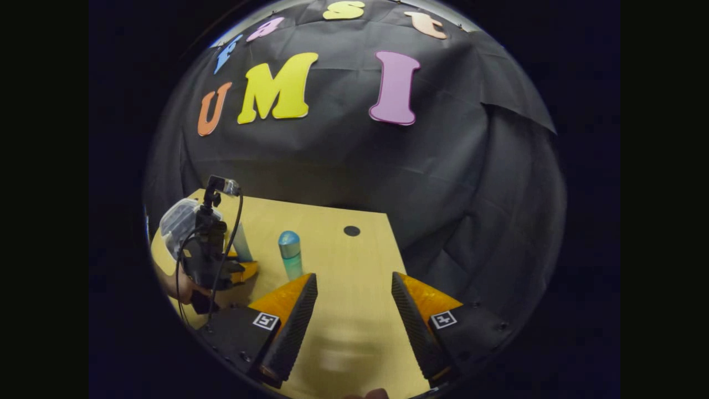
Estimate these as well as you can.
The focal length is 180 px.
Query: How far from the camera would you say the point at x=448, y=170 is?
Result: That's 65.0 centimetres.
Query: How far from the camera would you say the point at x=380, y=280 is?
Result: That's 43.9 centimetres.
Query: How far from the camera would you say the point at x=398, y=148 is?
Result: That's 61.8 centimetres.
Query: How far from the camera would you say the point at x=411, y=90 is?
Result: That's 48.4 centimetres.
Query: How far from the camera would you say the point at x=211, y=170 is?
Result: That's 64.5 centimetres.
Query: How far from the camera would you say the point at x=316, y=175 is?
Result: That's 69.2 centimetres.
